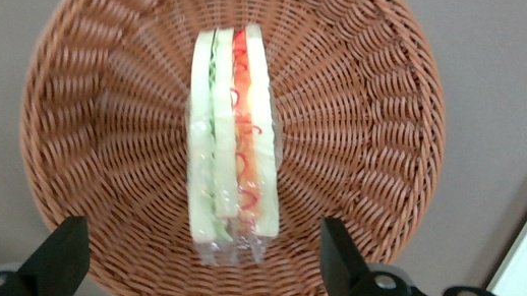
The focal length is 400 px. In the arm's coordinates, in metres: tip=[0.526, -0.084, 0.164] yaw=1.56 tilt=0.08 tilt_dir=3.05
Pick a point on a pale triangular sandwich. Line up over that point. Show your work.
Pale triangular sandwich: at (234, 148)
Going straight down, the gripper lands at: (213, 188)
Offset right in the picture ≈ 0.012 m
Offset up in the picture ≈ 0.019 m
Picture right, in the arm's axes = (cos(yaw), sin(yaw)) = (cos(1.56), sin(1.56)) = (0.011, 1.000)
Picture up, in the arm's axes = (-sin(yaw), cos(yaw)) = (-1.000, 0.011)
Move = offset right × picture right + offset up × picture up = 0.012 × (0.011, 1.000) + 0.019 × (-1.000, 0.011) = (-0.019, 0.012) m
Target = tip + move = (0.526, -0.084) + (-0.019, 0.012) = (0.507, -0.072) m
Length of the move = √((-0.019)² + 0.012²) = 0.022 m
Lined up already (within 0.02 m)? 0.022 ≥ 0.02, so no
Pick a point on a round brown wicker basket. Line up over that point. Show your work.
Round brown wicker basket: at (91, 51)
Going straight down, the gripper lands at: (213, 188)
Offset right in the picture ≈ -0.092 m
Offset up in the picture ≈ 0.078 m
Picture right, in the arm's axes = (cos(yaw), sin(yaw)) = (cos(1.56), sin(1.56)) = (0.011, 1.000)
Picture up, in the arm's axes = (-sin(yaw), cos(yaw)) = (-1.000, 0.011)
Move = offset right × picture right + offset up × picture up = -0.092 × (0.011, 1.000) + 0.078 × (-1.000, 0.011) = (-0.079, -0.091) m
Target = tip + move = (0.526, -0.084) + (-0.079, -0.091) = (0.447, -0.175) m
Length of the move = √((-0.079)² + (-0.091)²) = 0.121 m
Lined up already (within 0.02 m)? 0.121 ≥ 0.02, so no
